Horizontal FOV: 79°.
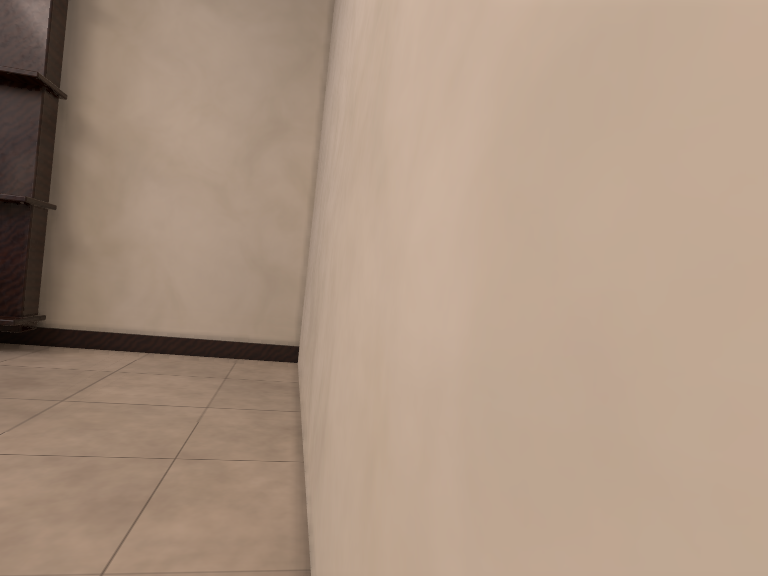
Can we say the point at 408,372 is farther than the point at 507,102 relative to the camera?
Yes

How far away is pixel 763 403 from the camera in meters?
0.086

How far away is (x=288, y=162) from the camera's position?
9.234ft

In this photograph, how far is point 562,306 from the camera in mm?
152

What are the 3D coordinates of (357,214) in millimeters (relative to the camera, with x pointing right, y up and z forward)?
(-40, 111, 701)

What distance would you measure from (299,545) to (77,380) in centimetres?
152.3

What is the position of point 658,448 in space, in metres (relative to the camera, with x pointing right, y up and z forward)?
(0.064, -0.037, 0.108)

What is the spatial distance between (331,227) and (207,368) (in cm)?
157.1

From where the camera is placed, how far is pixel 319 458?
0.900 m

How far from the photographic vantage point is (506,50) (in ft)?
0.711

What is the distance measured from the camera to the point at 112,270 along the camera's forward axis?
2.642 m

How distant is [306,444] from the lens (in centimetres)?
131.0

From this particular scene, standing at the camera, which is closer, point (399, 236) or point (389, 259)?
point (399, 236)

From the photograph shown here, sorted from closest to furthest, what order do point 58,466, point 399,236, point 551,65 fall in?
point 551,65, point 399,236, point 58,466

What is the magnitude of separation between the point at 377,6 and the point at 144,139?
2.407 meters

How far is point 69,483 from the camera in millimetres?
1078

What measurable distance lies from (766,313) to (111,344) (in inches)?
119.38

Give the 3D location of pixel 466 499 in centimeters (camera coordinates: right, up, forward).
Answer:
(3.8, -9.6, 21.0)

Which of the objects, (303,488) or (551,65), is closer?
(551,65)

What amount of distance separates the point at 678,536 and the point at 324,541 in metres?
0.697

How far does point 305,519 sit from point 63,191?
2476 millimetres

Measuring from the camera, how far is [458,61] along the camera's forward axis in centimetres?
28.7

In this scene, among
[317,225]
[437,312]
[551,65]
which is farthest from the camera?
[317,225]
